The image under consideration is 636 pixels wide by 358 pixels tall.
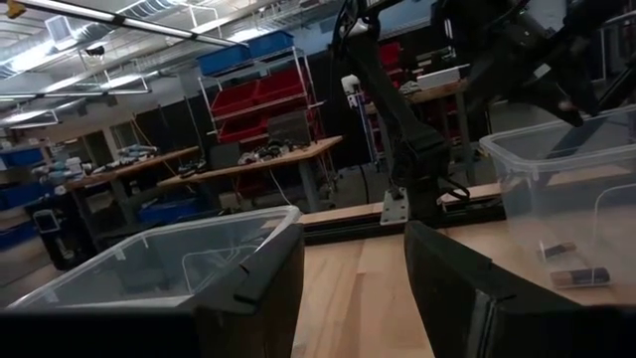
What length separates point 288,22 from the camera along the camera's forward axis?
407.0 centimetres

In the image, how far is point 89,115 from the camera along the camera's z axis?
168.90 inches

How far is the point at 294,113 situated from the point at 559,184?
285.3 cm

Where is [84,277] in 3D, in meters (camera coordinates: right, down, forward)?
(-0.266, 0.109, 0.360)

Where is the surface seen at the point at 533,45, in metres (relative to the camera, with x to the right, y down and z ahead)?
(0.225, -0.144, 0.335)

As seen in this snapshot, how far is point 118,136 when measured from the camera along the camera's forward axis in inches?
164.22

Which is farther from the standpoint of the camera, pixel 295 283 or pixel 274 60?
pixel 274 60

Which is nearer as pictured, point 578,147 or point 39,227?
point 578,147

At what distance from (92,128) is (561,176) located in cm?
519.3

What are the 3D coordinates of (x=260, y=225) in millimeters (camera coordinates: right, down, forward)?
(-72, 53, 393)

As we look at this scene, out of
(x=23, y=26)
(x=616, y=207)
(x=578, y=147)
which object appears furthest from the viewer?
(x=23, y=26)

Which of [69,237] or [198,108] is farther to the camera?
[198,108]

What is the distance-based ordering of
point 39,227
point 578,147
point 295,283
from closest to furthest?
point 295,283 < point 578,147 < point 39,227

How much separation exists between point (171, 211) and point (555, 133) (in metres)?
2.957

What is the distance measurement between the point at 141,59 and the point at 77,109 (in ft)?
3.711

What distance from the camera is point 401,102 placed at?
1.879ft

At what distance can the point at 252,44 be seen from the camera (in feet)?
10.879

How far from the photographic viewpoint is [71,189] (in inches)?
114.85

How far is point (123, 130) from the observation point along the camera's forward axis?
13.673 feet

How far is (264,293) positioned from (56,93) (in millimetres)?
5616

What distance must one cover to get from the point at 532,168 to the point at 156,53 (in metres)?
4.842

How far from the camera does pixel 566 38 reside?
12.59 inches

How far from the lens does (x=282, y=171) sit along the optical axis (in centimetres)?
294.8
